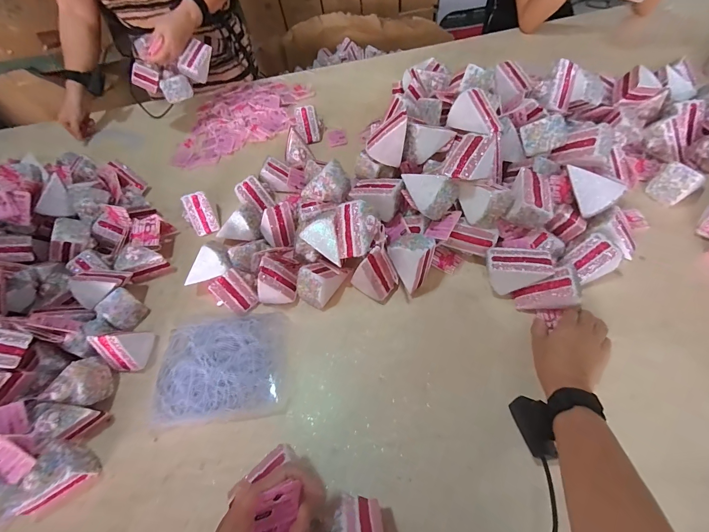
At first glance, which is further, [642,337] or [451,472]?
[642,337]

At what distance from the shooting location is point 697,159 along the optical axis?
63.3cm

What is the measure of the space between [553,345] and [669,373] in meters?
0.169

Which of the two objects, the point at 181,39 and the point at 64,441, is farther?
the point at 181,39

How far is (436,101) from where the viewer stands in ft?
2.107

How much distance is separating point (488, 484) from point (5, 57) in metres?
2.488

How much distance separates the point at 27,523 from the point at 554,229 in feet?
3.030

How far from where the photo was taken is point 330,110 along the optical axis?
90.7 centimetres

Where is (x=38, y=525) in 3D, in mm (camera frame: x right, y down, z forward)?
(-464, 381, 476)

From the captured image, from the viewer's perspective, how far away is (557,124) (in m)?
0.552

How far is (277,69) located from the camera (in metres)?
1.485

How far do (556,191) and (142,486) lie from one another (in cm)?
80.2

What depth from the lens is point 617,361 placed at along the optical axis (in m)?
0.478

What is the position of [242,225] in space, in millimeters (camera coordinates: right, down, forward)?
(-216, -78, 627)

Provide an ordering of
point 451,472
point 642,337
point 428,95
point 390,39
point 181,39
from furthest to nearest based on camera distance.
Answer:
point 390,39
point 181,39
point 428,95
point 642,337
point 451,472

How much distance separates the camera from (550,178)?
1.787 feet

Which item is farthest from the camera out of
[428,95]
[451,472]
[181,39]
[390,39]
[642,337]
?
[390,39]

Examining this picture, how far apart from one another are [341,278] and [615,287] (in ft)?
1.488

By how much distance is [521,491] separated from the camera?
40.4 cm

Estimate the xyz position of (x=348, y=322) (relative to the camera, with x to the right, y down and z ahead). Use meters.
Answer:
(-0.010, 0.098, 0.559)

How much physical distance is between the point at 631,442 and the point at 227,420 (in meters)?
0.560

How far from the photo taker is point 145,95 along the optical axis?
1045 mm

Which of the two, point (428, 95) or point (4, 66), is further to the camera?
point (4, 66)
